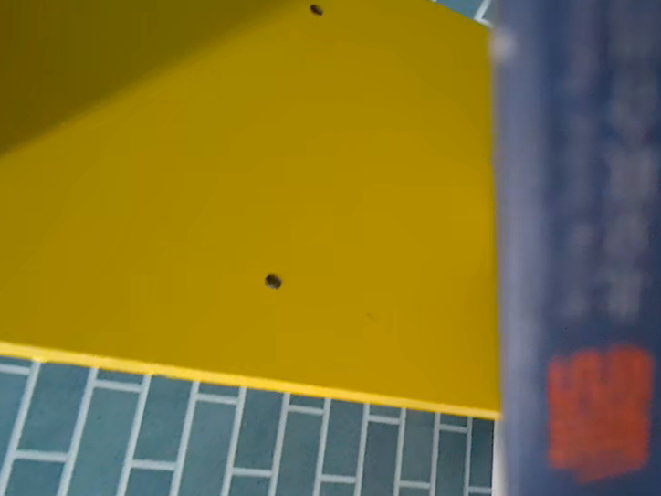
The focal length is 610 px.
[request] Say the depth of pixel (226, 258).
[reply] 25.7cm.
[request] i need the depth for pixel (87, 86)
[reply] 27.4cm.
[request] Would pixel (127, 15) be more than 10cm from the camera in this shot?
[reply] Yes.
